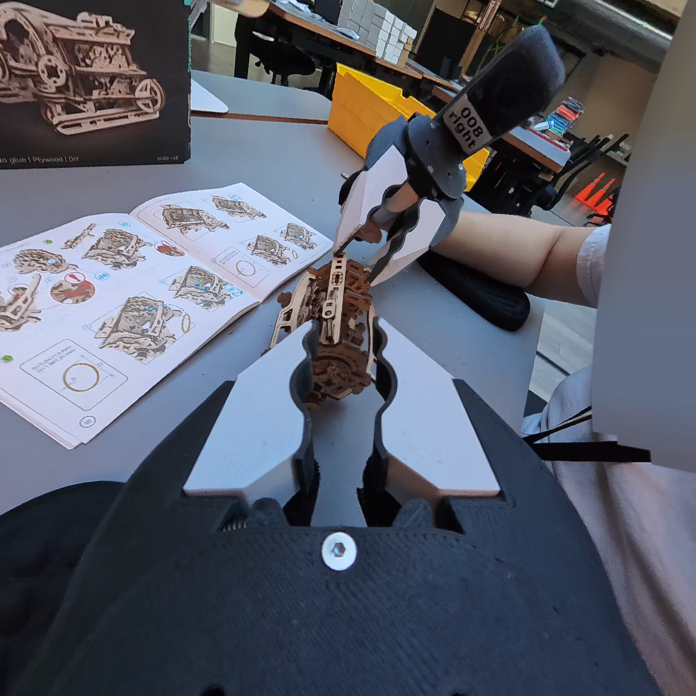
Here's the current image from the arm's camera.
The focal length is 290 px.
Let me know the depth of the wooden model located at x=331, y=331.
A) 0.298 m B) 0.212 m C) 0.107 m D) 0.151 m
D) 0.151 m
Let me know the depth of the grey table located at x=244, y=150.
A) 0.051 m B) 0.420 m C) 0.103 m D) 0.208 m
B) 0.420 m
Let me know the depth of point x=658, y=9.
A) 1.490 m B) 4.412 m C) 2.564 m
B) 4.412 m
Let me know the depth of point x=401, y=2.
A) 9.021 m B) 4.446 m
B) 4.446 m
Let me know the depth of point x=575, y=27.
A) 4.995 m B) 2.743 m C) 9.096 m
A) 4.995 m
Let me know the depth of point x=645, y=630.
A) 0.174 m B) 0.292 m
A) 0.174 m
